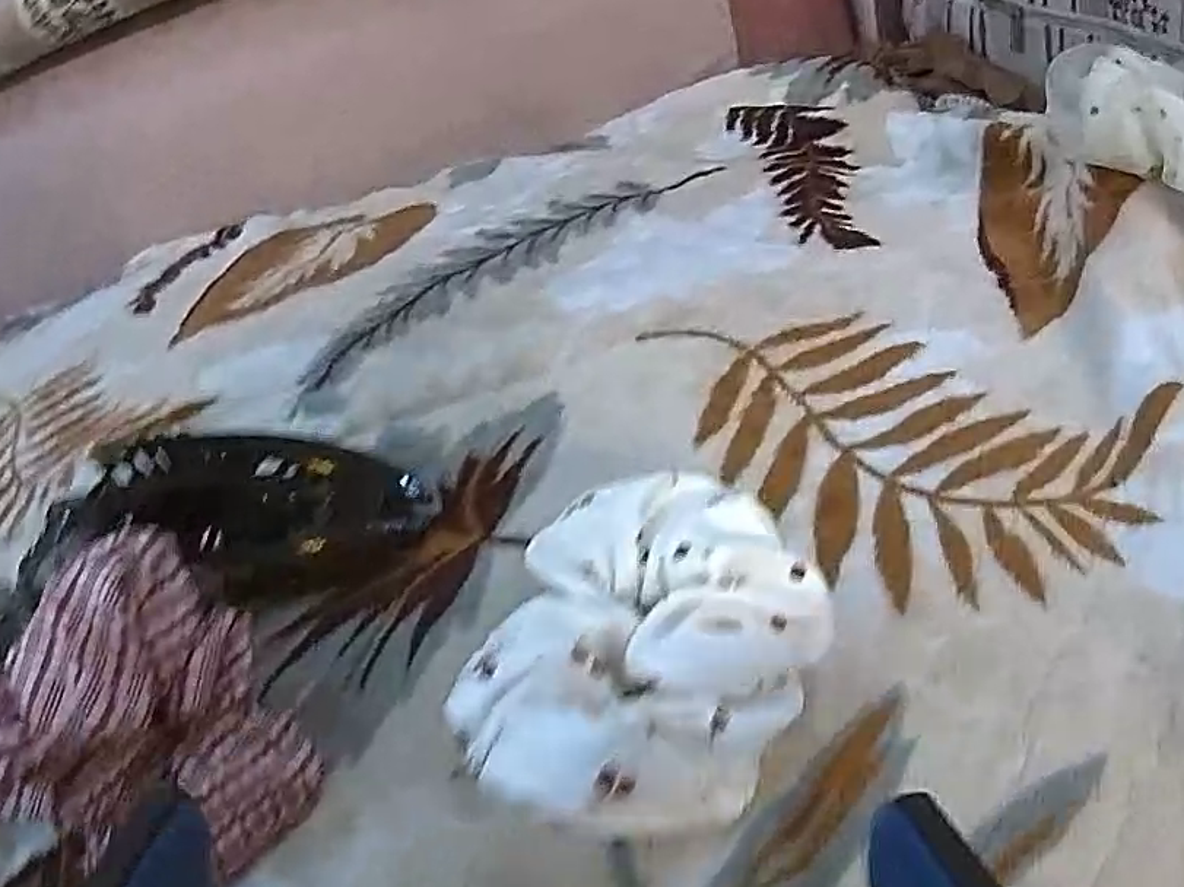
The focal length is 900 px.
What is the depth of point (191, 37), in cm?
52.7
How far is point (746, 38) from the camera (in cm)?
55.0
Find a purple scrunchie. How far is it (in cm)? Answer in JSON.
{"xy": [146, 696], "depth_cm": 18.4}
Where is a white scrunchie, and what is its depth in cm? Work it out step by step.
Location: (657, 652)
Edge pixels: (529, 596), (781, 730)
Size in pixels = sqrt((781 - 529)^2 + (730 - 596)^2) = 285 px
Physical size ≈ 6.3 cm
Depth = focal length * physical size / size in pixels = 900 * 6.3 / 285 = 19.9 cm
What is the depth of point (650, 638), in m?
0.188
